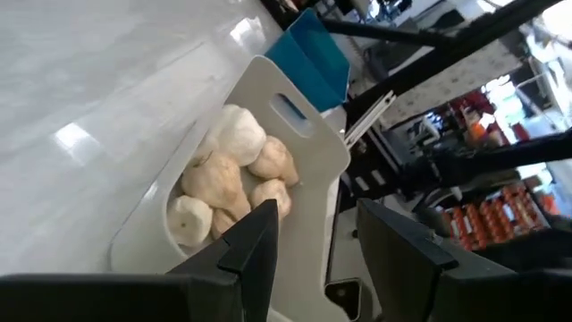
The teal basket at (x=323, y=85) remains still. In the picture, must the garlic bulb at (x=189, y=213) travel down or up to get to it? -> up
Is the garlic bulb at (x=189, y=213) at a smaller or larger distance from the camera than the teal basket at (x=323, y=85)? Say closer or farther. -> closer
Which side of the image would the garlic bulb at (x=189, y=213) move toward on its way to the teal basket at (x=323, y=85), the left or the right? -> right
